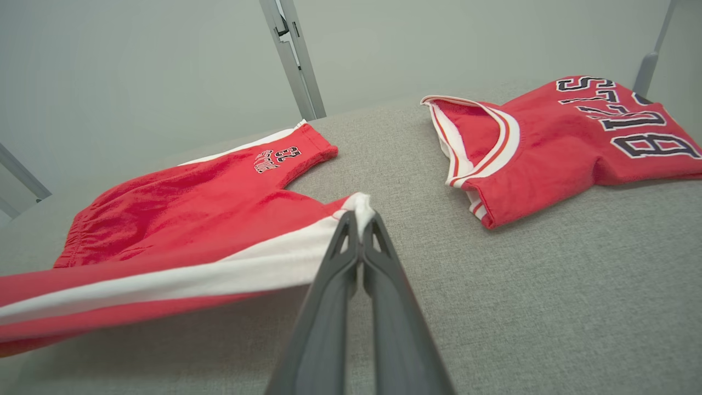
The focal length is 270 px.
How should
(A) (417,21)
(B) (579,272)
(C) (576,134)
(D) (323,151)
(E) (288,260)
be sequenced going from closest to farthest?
(E) (288,260) → (B) (579,272) → (C) (576,134) → (D) (323,151) → (A) (417,21)

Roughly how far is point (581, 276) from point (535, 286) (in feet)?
0.102

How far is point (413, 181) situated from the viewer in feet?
0.878

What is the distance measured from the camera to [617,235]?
186 millimetres

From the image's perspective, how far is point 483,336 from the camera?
0.533 ft

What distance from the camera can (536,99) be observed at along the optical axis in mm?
291

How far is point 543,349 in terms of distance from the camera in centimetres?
15.1

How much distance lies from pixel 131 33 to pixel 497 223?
36.37 inches

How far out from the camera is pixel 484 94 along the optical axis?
40.8 centimetres

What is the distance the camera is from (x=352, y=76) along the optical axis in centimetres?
75.8

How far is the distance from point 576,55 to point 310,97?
2.482 ft

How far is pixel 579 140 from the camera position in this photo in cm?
23.1

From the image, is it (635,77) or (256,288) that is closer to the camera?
(256,288)

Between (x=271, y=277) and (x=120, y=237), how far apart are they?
261 mm

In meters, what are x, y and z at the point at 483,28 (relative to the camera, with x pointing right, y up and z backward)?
(0.348, 0.439, -0.685)

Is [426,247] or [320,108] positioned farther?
[320,108]

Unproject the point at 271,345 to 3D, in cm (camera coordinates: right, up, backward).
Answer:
(-5.4, -10.1, -18.5)

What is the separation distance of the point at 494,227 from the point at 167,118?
3.035 feet

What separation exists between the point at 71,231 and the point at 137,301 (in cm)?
23.5

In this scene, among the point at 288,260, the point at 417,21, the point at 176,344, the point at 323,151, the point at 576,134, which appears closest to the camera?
the point at 288,260

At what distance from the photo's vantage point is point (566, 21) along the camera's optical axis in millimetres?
670

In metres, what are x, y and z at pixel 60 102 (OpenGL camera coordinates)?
(-0.858, 0.284, -0.754)

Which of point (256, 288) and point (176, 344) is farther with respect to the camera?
point (176, 344)
